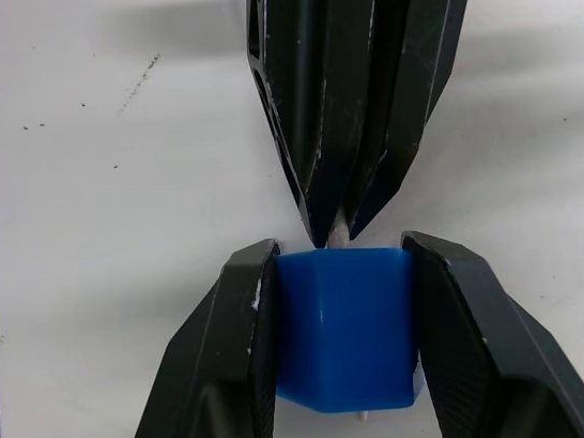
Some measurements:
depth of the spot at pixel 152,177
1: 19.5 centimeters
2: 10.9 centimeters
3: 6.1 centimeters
2: 10.9 centimeters
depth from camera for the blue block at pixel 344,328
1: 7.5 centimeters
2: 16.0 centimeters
1: 7.5 centimeters
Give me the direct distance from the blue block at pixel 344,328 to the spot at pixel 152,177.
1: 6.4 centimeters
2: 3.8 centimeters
1: 6.4 centimeters
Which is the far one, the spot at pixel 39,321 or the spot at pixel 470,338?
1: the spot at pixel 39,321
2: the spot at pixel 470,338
1: the spot at pixel 39,321
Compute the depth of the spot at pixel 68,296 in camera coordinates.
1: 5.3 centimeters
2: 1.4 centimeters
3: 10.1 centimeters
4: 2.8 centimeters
3: 10.1 centimeters
